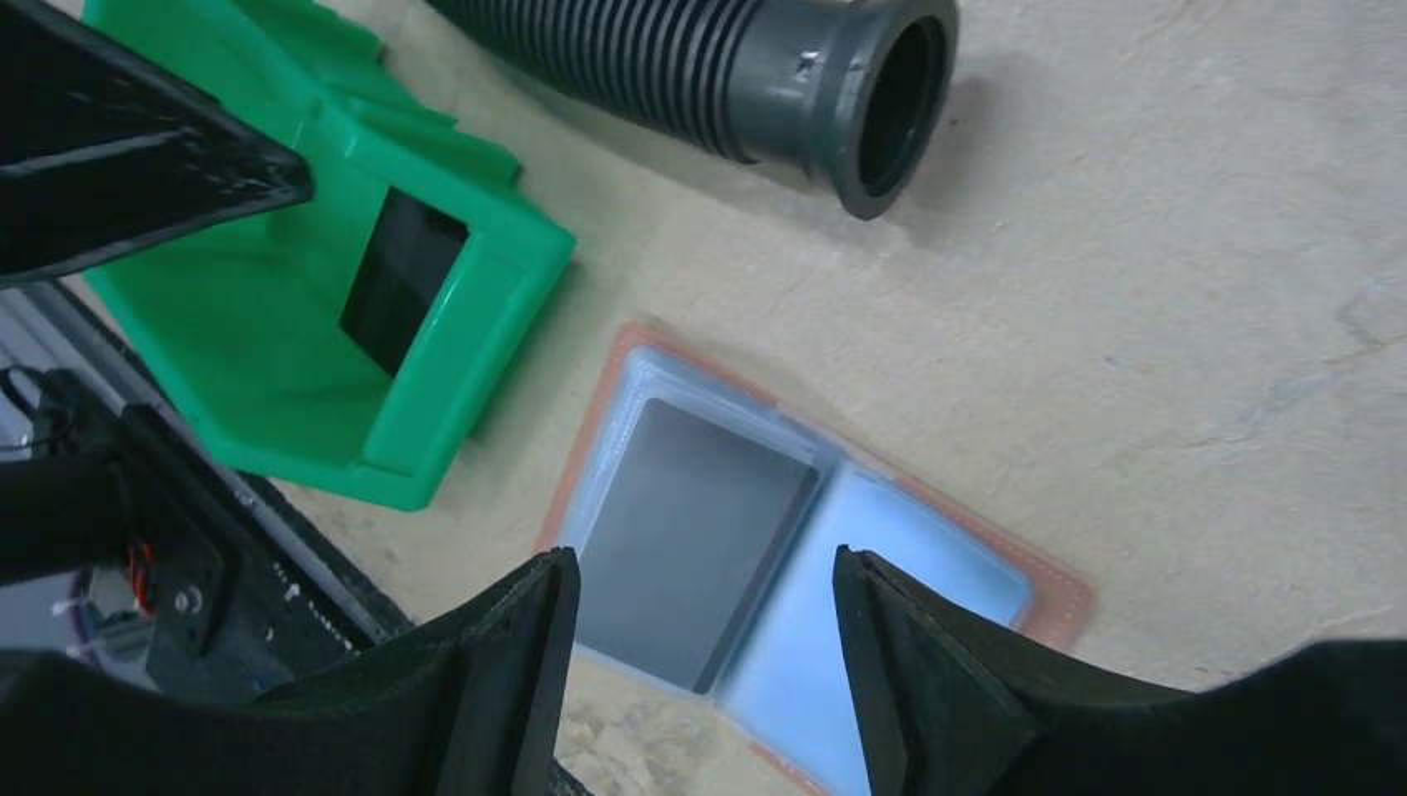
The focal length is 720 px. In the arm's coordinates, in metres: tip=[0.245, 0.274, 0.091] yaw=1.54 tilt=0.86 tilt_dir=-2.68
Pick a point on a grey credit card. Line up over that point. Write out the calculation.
Grey credit card: at (689, 539)
Spot straight below the gripper: (817, 484)
Error right in the picture ≈ -0.036 m
Error up in the picture ≈ -0.019 m
Picture right, in the arm's axes = (cos(yaw), sin(yaw)) = (cos(1.54), sin(1.54)) = (0.031, 1.000)
Picture up, in the arm's axes = (-sin(yaw), cos(yaw)) = (-1.000, 0.031)
Move = error right · picture right + error up · picture up = -0.036 · (0.031, 1.000) + (-0.019) · (-1.000, 0.031) = (0.018, -0.037) m
New position = tip + move = (0.245, 0.274) + (0.018, -0.037) = (0.263, 0.237) m
Distance to move = √(0.018² + (-0.037)²) = 0.041 m
Already lined up (within 0.02 m)? 0.041 ≥ 0.02, so no
